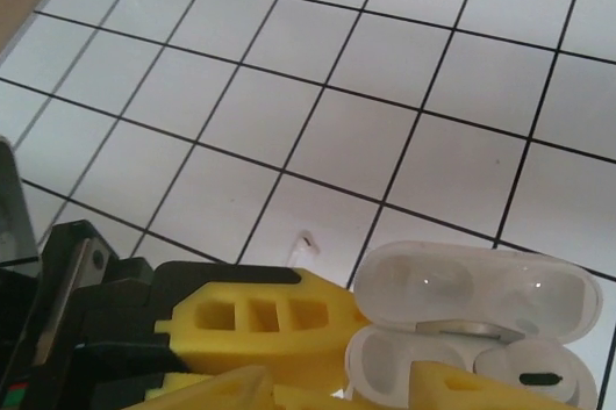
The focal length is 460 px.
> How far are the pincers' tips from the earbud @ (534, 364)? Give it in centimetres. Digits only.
4.5
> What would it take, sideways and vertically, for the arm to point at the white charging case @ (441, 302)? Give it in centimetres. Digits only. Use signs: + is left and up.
[-2.5, 0.2]
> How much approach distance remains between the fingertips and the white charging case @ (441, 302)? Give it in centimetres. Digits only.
2.5
